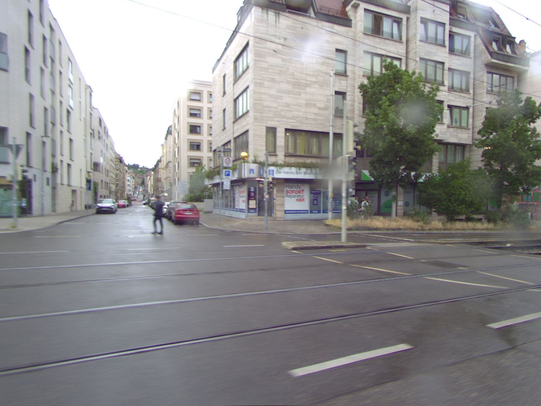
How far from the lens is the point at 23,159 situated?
22.8m

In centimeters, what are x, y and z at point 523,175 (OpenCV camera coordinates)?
(2030, -213, 2676)

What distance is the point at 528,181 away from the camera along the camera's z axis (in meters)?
25.4

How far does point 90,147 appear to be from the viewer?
5104cm

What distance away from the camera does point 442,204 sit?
23.7m

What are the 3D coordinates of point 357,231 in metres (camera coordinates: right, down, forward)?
(5.27, 1.63, 20.09)

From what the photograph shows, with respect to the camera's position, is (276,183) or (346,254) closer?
(346,254)

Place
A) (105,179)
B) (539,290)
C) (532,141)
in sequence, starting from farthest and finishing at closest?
(105,179)
(532,141)
(539,290)

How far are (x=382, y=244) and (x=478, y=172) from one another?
1936cm

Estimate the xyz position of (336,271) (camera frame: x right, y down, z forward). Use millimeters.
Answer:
(1577, 1562, 7944)

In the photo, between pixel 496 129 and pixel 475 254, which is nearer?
pixel 475 254

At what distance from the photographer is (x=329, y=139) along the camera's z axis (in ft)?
73.9

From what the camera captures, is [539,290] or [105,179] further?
[105,179]

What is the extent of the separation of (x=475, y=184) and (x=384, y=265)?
1992 cm

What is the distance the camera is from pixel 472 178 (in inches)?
942

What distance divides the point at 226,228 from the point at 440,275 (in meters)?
13.8

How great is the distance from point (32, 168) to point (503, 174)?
3573 centimetres

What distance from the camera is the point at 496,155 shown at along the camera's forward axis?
25852mm

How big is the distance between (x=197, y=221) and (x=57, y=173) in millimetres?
18756

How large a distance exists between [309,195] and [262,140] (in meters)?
5.42

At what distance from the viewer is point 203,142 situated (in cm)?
5847

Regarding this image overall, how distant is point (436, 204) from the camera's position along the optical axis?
24459 mm

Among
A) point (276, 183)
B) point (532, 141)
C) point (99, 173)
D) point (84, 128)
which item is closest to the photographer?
point (276, 183)
